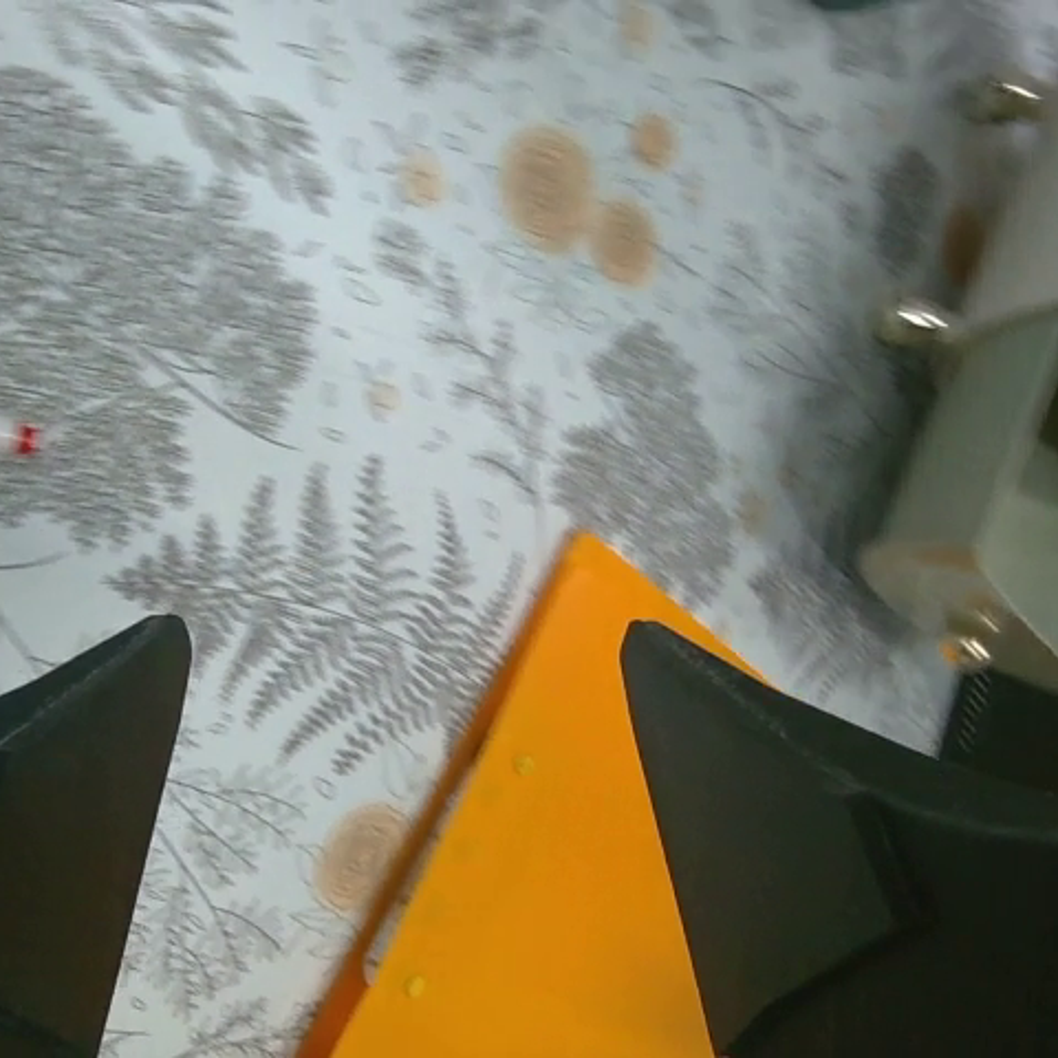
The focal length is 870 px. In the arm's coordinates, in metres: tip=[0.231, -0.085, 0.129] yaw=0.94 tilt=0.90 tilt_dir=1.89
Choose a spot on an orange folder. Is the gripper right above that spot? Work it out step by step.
Orange folder: at (538, 946)
Spot straight below the gripper: (165, 540)
Offset right in the image ≈ 0.138 m
Offset up in the image ≈ -0.178 m
Image right, in the arm's axes = (cos(yaw), sin(yaw)) = (cos(0.94), sin(0.94)) = (0.590, 0.808)
Image up, in the arm's axes = (-sin(yaw), cos(yaw)) = (-0.808, 0.590)
Move = offset right * image right + offset up * image up = 0.138 * (0.590, 0.808) + (-0.178) * (-0.808, 0.590) = (0.225, 0.006) m
New position = tip + move = (0.231, -0.085) + (0.225, 0.006) = (0.456, -0.079) m
Distance to move = sqrt(0.225^2 + 0.006^2) = 0.225 m
Lined up (within 0.02 m)? 0.225 >= 0.02, so no
